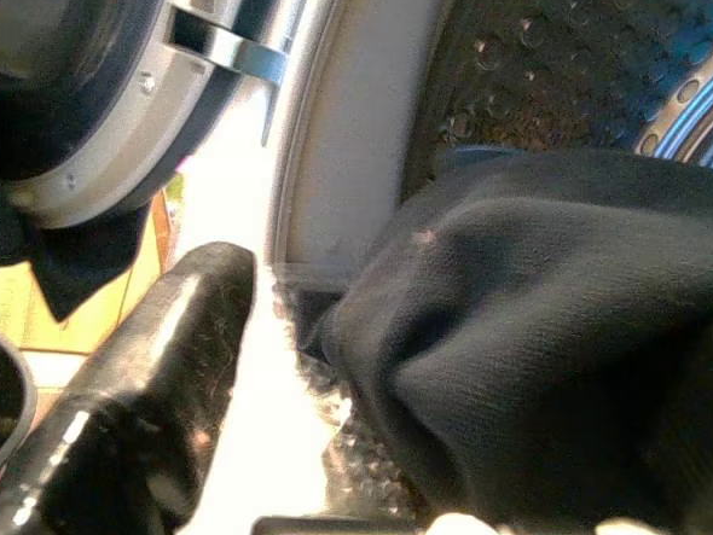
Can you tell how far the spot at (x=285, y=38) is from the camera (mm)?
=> 224 mm
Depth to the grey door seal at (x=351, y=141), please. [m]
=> 0.26 m
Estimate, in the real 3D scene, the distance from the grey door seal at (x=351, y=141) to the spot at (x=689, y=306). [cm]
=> 21 cm
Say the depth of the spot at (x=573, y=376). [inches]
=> 3 in
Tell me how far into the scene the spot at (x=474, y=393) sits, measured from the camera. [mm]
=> 73 mm
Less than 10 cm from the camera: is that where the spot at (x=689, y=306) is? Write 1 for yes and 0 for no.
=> 1
